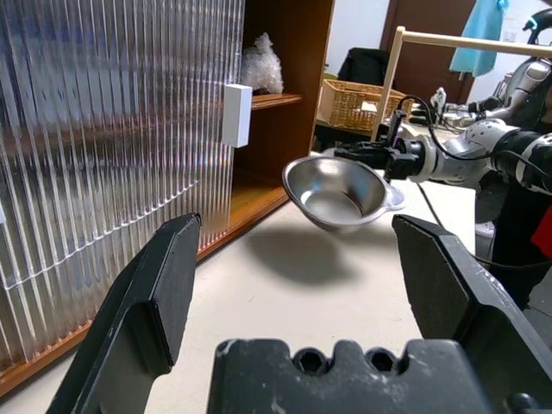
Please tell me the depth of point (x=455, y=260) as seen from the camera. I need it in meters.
Along the camera's viewing axis, point (x=455, y=260) is 0.078 meters out.
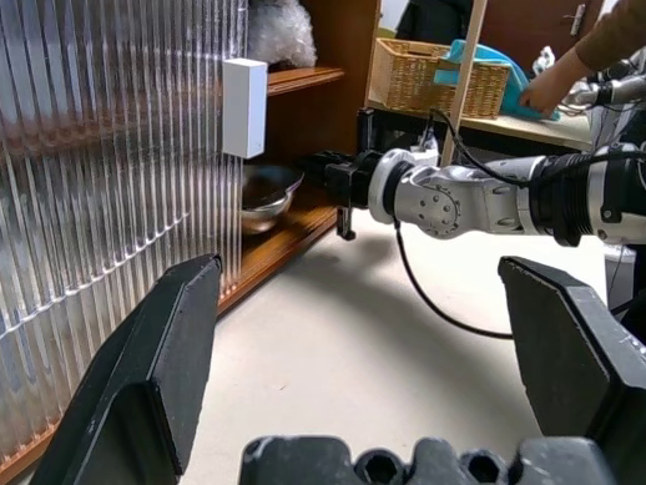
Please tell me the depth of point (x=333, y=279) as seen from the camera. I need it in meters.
Along the camera's viewing axis, point (x=333, y=279) is 0.438 meters out.
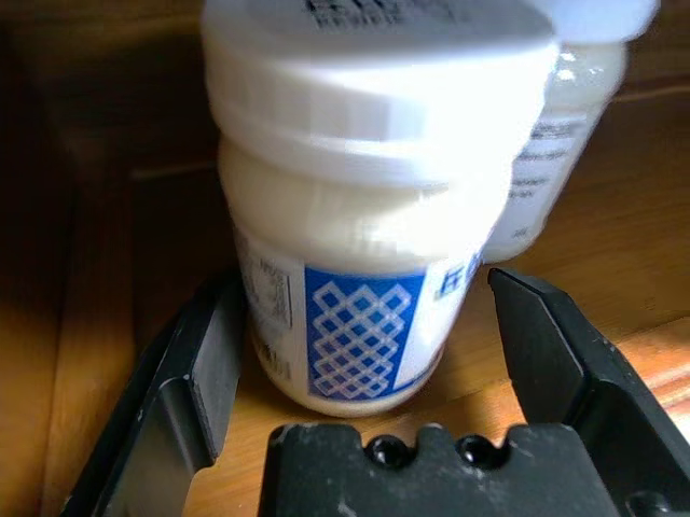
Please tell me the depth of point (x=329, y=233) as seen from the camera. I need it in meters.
Along the camera's viewing axis, point (x=329, y=233) is 0.068 meters out.
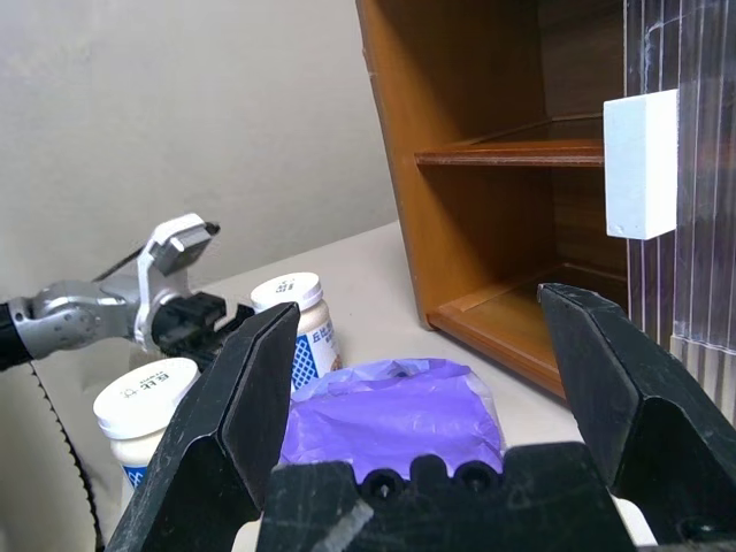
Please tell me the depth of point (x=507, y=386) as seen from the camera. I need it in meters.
Along the camera's viewing axis, point (x=507, y=386) is 0.317 meters out.
